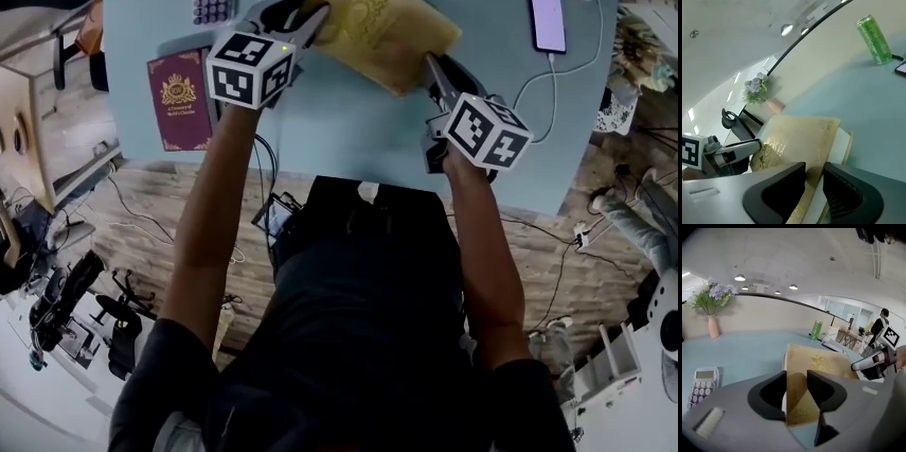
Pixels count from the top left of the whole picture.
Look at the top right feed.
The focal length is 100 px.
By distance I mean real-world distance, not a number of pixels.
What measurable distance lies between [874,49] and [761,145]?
1.322 ft

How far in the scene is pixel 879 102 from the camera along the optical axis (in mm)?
159

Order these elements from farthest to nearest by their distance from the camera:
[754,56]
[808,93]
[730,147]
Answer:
[754,56] > [808,93] > [730,147]

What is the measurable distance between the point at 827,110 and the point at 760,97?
0.530m

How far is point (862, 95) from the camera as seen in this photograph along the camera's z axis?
0.213 m

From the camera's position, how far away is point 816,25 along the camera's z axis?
0.394 metres

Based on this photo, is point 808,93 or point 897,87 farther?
point 808,93

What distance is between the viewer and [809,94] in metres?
0.536

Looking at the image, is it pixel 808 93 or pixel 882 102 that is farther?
pixel 808 93

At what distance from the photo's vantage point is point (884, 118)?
0.131 metres

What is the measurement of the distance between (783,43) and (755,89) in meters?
5.654

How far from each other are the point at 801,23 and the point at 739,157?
276.70 inches

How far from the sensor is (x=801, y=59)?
1.727ft

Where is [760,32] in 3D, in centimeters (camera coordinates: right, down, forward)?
(-160.7, -338.1, 373.3)

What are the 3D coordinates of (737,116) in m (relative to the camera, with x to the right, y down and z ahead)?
(-0.503, 0.043, 0.869)

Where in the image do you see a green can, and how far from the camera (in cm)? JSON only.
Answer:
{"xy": [874, 40], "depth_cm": 18.5}

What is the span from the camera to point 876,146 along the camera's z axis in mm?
116

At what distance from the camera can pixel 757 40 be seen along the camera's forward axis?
3595 mm

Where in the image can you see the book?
[795,137]
